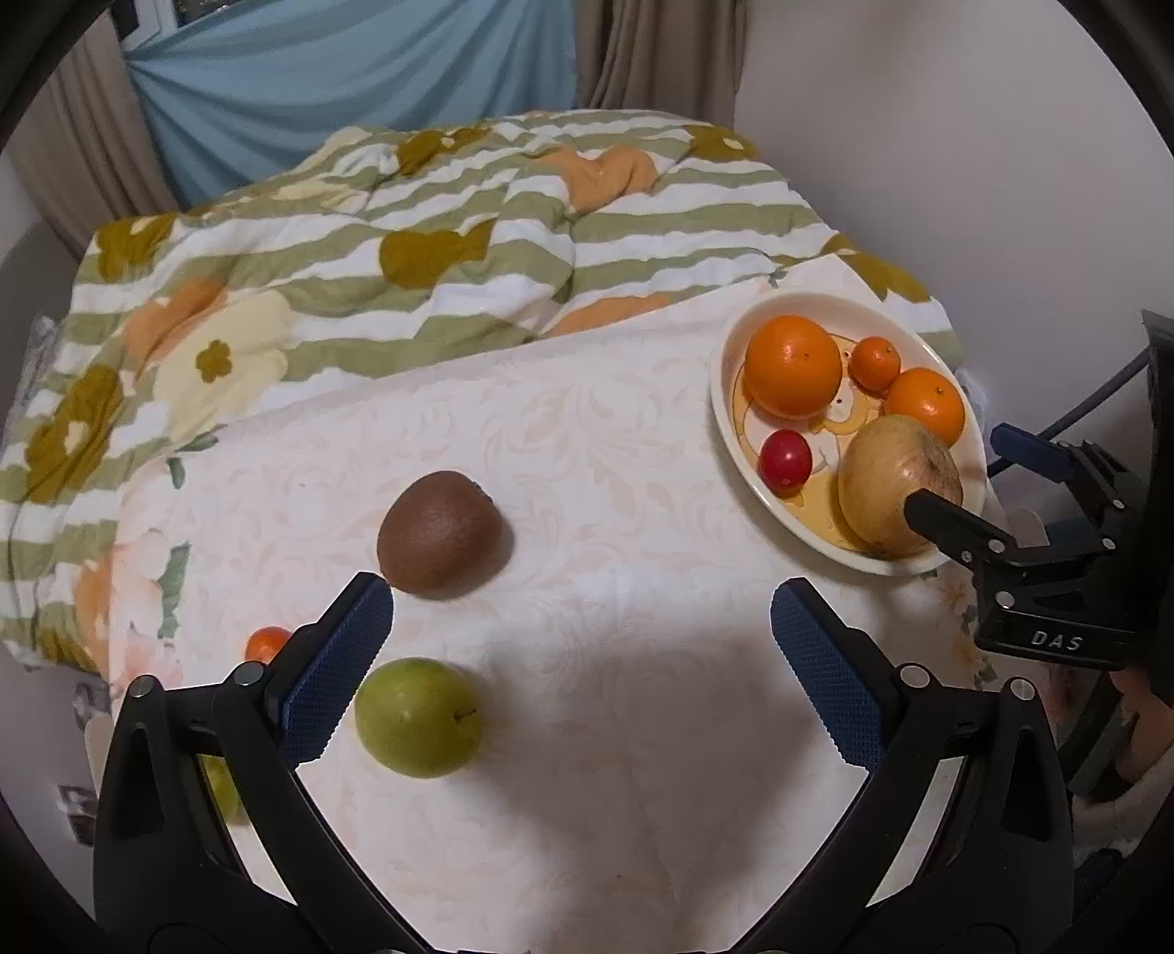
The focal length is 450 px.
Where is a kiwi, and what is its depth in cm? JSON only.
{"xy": [442, 528], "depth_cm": 18.7}
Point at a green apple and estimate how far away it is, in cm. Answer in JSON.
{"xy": [417, 717], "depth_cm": 13.9}
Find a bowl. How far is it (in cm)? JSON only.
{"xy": [752, 422], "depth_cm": 25.0}
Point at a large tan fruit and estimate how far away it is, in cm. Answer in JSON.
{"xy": [894, 459], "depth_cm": 17.2}
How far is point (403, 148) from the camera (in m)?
0.784
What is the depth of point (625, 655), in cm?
19.4
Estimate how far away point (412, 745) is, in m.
0.135
